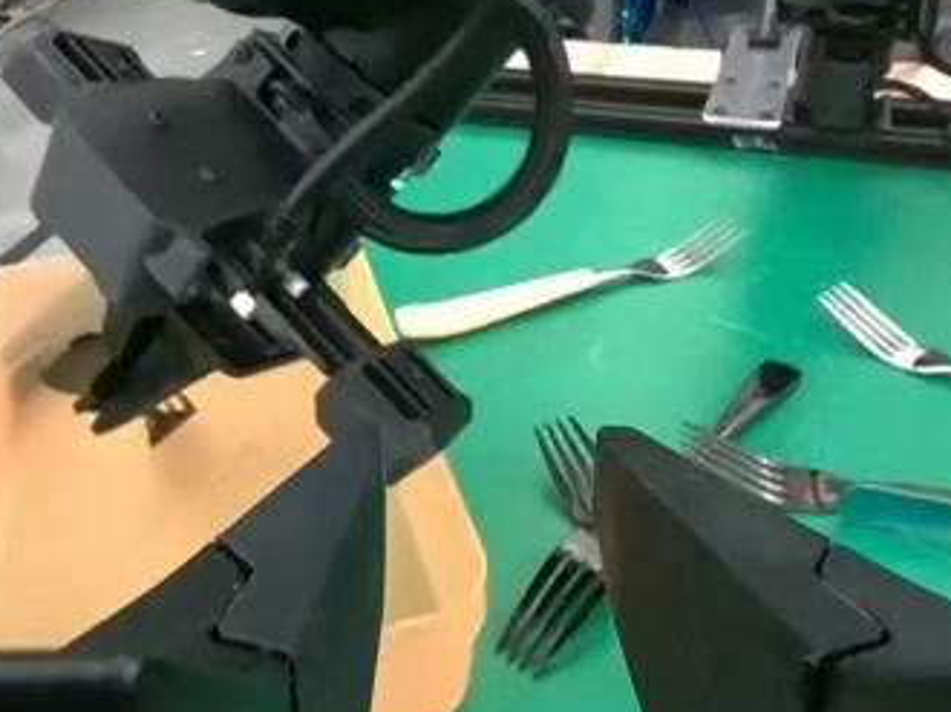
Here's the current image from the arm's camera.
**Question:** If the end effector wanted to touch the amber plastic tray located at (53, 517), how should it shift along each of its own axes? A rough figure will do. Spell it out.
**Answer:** left: six inches, then down: seven inches, then forward: ten inches

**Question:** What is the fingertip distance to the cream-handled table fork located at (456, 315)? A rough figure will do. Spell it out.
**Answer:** fifteen inches

